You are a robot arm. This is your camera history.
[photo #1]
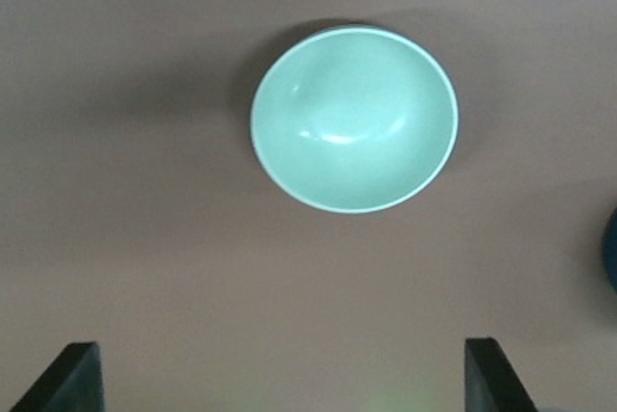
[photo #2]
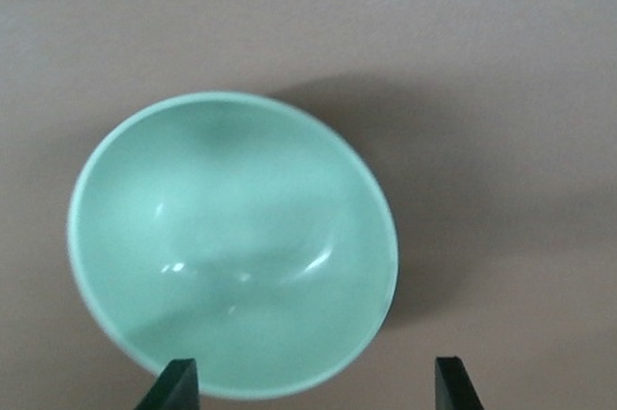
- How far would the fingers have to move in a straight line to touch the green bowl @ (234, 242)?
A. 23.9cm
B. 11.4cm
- B
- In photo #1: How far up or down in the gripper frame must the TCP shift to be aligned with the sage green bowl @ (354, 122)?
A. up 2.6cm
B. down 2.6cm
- A
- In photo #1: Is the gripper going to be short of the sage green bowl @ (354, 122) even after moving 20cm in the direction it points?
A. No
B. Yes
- B
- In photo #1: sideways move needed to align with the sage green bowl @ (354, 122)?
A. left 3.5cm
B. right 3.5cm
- B
